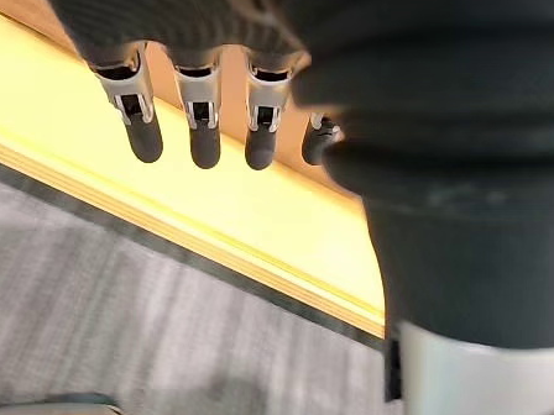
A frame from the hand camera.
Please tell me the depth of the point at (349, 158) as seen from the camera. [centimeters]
~6.6 centimeters
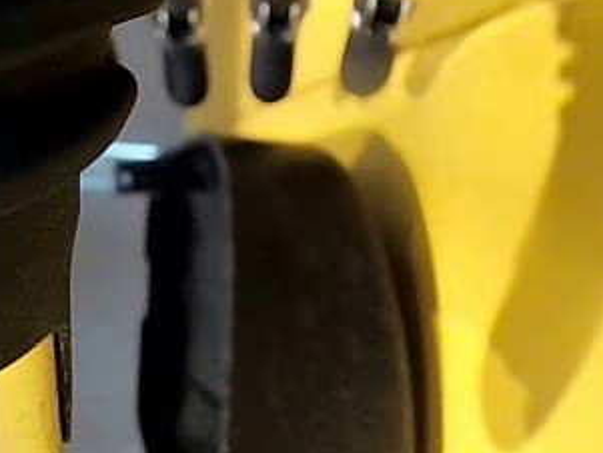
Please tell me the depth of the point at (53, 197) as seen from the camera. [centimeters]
~5.9 centimeters
